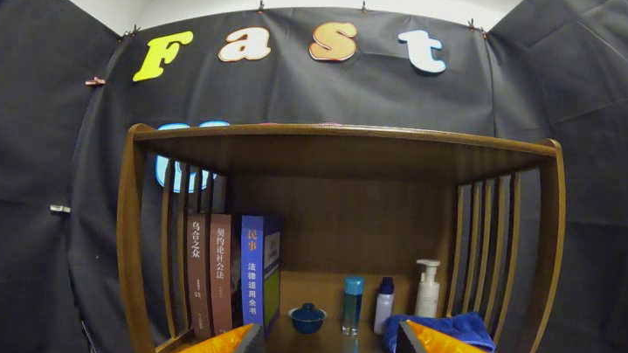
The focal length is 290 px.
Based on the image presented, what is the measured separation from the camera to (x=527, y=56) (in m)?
0.851

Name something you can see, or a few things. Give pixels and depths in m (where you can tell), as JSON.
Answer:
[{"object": "small blue lidded bowl", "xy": [307, 317], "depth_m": 0.486}, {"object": "blue cloth", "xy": [468, 328], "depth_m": 0.359}, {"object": "white pump bottle", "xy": [426, 289], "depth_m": 0.498}, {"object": "teal bottle", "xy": [352, 305], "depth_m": 0.505}, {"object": "wooden cabinet", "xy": [340, 174]}]

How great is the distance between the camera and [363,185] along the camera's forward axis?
655mm

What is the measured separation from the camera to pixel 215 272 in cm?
46.4

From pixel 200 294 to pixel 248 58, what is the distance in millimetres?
1023

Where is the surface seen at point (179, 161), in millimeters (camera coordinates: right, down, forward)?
(-238, -37, 468)

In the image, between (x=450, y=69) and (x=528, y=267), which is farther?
(x=450, y=69)

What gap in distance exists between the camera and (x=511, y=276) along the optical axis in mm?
329

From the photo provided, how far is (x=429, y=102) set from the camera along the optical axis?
3.168 ft

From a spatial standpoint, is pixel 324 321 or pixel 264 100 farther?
pixel 264 100

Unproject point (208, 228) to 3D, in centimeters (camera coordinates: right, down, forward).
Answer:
(-18.8, 10.0, 47.4)

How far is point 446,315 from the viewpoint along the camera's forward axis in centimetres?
52.0

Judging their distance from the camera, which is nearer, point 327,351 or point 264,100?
point 327,351

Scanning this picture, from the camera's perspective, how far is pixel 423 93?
3.197 feet

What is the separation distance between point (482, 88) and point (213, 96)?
1.070 metres

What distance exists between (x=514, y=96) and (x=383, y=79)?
0.572 metres

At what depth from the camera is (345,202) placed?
0.653 m

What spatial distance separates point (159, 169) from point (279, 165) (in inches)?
28.02
